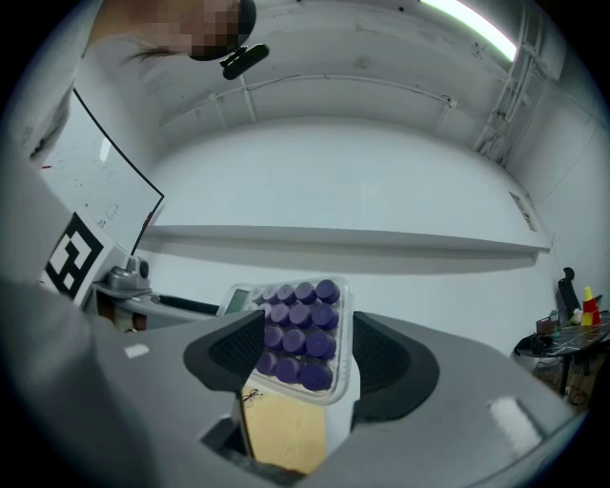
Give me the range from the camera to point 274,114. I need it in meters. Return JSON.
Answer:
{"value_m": 1.38}
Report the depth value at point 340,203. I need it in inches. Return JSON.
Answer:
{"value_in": 27}
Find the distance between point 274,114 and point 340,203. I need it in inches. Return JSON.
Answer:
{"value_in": 63}
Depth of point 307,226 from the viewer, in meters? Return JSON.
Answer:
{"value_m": 0.62}
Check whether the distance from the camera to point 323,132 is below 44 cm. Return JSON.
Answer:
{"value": false}
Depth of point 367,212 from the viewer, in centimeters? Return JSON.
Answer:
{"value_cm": 64}
